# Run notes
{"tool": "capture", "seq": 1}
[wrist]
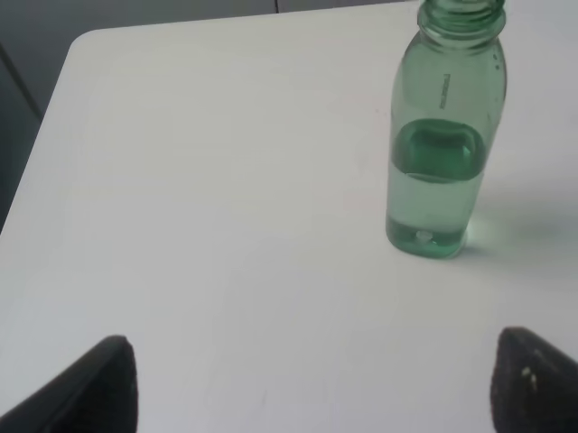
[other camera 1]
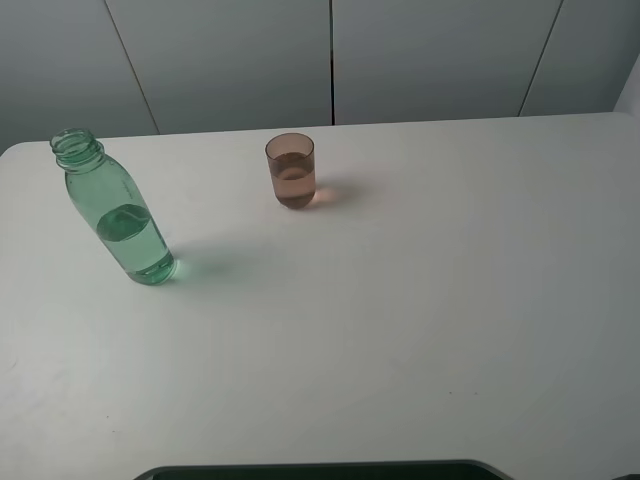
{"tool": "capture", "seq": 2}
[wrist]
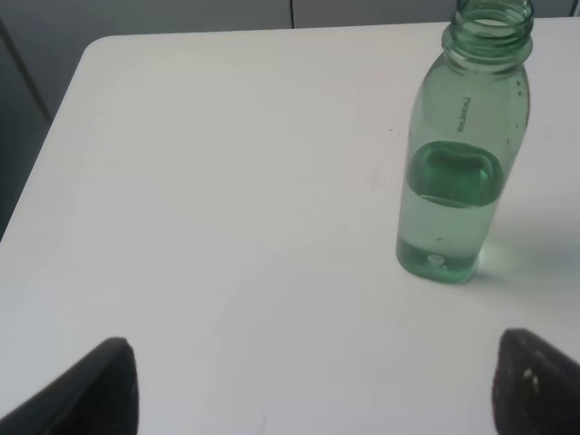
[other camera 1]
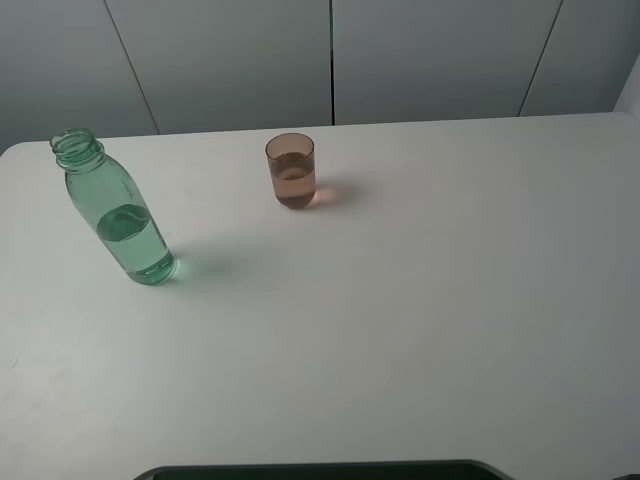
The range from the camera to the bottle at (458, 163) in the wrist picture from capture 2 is 0.334 m.
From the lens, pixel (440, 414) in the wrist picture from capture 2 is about 0.364 m away.
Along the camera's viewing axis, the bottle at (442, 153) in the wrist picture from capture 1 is 0.346 m out.
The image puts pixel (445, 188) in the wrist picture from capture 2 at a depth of 0.351 m.
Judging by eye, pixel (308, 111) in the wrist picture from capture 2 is 0.569 m from the camera.
